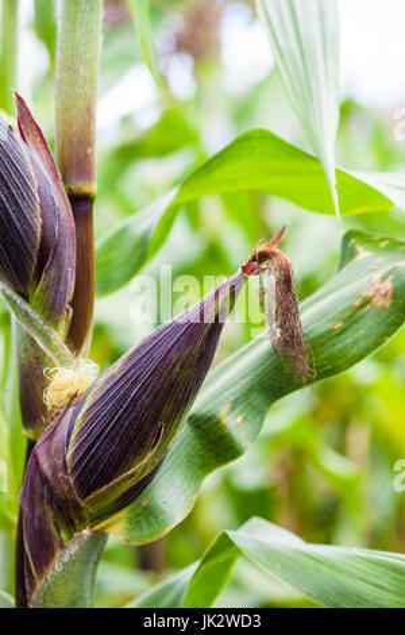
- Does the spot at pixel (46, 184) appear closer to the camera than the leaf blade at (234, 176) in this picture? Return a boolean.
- True
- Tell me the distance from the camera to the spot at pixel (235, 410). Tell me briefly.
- Looks like 69.2 cm.
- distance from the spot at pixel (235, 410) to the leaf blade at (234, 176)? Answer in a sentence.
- The distance is about 15.9 cm.
